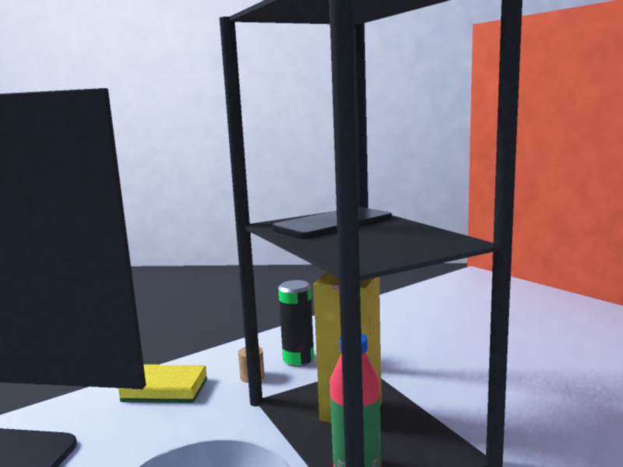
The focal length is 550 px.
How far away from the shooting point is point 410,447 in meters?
0.670

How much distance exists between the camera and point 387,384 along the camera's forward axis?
81.7cm

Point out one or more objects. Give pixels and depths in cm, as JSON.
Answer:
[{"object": "can", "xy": [296, 322], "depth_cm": 87.4}, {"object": "sponge", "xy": [168, 384], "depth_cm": 80.8}, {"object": "phone", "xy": [326, 223], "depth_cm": 67.7}]

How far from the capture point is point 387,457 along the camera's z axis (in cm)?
65.3

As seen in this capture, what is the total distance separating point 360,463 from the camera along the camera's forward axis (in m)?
0.530

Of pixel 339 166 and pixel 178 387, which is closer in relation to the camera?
pixel 339 166

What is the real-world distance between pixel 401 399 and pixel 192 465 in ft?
1.028

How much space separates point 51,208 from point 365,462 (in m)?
0.426

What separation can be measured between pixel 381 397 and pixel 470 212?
69.8cm

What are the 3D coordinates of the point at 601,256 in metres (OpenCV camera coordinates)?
(0.583, 0.046, 1.102)

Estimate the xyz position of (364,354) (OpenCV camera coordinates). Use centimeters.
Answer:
(5.7, 13.0, 59.0)

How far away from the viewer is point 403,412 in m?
0.745

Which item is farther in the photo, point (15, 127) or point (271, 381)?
point (271, 381)

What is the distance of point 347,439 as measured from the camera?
0.525 m

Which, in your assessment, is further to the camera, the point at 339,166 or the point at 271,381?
the point at 271,381

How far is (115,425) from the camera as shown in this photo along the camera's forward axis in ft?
2.475

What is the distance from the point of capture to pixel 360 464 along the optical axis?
53.0 cm

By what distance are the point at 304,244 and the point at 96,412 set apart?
42.6 cm
